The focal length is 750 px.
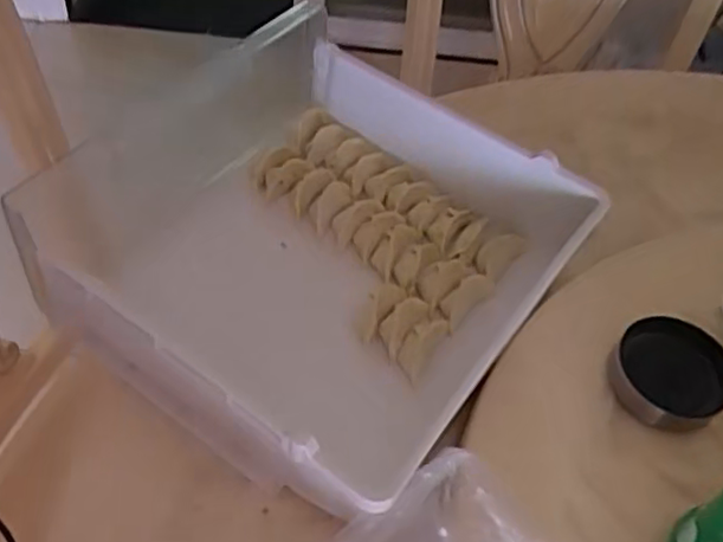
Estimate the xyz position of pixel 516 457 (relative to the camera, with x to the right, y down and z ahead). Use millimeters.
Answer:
(112, 136, 566)

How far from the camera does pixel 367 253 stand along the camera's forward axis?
27.44 inches

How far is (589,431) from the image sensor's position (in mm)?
590

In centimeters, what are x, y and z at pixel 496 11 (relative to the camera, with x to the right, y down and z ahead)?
(20.3, -39.5, 114.5)

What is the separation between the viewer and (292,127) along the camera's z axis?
0.809m

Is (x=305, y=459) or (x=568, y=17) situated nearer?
(x=305, y=459)

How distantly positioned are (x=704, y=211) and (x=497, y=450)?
39.7 centimetres

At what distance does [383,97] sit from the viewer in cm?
75.1

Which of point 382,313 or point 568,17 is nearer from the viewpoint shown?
point 382,313

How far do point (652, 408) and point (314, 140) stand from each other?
41.8 centimetres

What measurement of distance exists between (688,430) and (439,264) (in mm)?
240

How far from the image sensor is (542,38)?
1.176m

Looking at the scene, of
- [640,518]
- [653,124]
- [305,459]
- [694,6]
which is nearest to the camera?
[305,459]

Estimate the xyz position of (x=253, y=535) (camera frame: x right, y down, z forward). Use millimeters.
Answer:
(-80, 193, 553)

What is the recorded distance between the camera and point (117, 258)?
0.640 metres

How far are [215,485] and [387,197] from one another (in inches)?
12.72

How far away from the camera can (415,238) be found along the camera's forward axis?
70.9 centimetres

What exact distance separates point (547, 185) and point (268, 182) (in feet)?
0.885

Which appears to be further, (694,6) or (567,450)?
(694,6)

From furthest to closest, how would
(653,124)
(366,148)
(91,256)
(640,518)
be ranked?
(653,124) > (366,148) > (91,256) > (640,518)

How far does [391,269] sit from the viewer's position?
0.690 m

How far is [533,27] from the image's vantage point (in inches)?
45.57

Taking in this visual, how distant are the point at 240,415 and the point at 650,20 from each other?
0.967m
